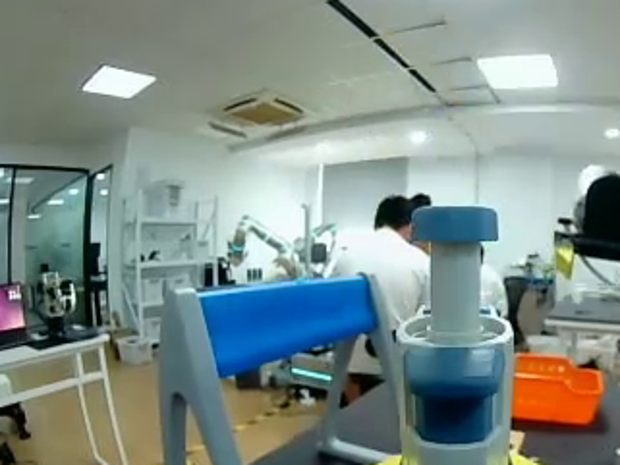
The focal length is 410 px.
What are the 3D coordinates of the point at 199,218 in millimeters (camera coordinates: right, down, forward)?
(-1472, -215, 5309)

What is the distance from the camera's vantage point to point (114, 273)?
4.589 meters

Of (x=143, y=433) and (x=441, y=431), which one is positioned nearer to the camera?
(x=441, y=431)

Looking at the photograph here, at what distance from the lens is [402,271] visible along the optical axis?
5.834ft

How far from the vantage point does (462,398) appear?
0.230 feet

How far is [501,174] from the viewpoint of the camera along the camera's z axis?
5178mm

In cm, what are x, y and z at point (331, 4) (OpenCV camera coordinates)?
(1.3, -146.3, 236.8)

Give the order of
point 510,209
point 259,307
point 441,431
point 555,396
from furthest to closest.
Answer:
1. point 510,209
2. point 555,396
3. point 259,307
4. point 441,431

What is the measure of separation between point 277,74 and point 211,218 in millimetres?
2262

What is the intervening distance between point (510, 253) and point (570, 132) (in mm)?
1874

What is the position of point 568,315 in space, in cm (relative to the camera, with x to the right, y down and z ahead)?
(124.0, 38.5, 166.7)

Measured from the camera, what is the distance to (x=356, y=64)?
3306mm

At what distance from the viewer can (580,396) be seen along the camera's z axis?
1.745ft

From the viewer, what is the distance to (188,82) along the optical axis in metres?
3.602

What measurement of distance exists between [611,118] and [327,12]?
2.990 m

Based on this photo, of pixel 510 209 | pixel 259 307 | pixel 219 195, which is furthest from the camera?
pixel 219 195

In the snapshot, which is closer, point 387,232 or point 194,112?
point 387,232

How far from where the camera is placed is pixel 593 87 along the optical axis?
291.5 cm

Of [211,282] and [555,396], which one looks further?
[211,282]

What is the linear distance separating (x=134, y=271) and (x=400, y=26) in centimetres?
365.7

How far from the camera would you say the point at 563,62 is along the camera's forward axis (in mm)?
2647

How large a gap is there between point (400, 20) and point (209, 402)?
110.39 inches

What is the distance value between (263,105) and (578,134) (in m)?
3.546
